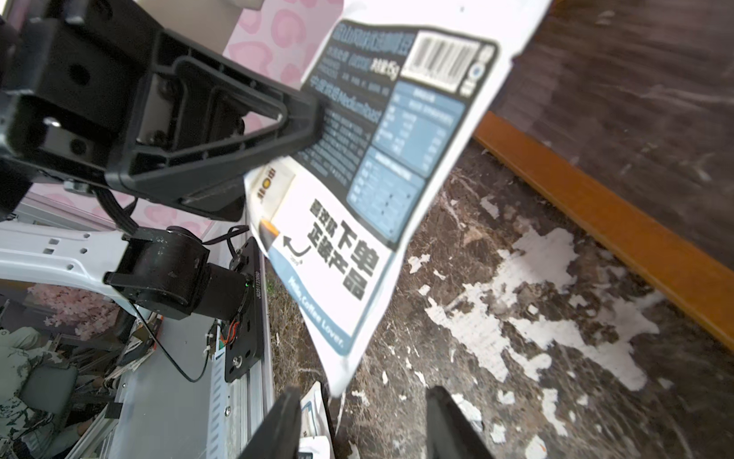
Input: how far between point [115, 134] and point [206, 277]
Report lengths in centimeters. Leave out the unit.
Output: 29
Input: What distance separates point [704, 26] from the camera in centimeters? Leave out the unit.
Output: 18
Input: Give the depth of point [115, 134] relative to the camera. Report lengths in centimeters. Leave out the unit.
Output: 11
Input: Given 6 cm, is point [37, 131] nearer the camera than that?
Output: no
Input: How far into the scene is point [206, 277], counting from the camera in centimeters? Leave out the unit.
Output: 37
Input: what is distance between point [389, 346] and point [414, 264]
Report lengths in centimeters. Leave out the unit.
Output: 6
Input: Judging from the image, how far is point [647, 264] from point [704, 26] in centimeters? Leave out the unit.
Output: 15
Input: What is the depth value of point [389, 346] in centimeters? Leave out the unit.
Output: 24
